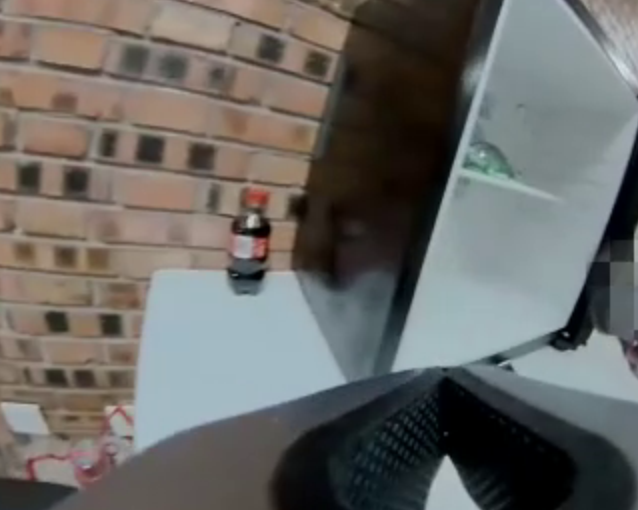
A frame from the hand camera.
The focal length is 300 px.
In this picture, how far from the camera is the dark cola bottle at (249,239)? Round it. Answer: Estimated at 44 cm.
What is the direct line distance between the dark cola bottle at (249,239) and the point at (163,127)? Round it. Answer: About 20 cm apart.
Say how far the point at (309,243) is from the point at (389,367). Round it. Answer: 26 cm or so.
Estimate the distance from the camera to the point at (389,367). Round it. Answer: Roughly 27 cm.
Now find how far the point at (557,277) is from the point at (471,295). Round it. Answer: Roughly 16 cm in a straight line.
In this picture, how far from the camera is the point at (163,127)? Round it. Answer: Its depth is about 41 cm.
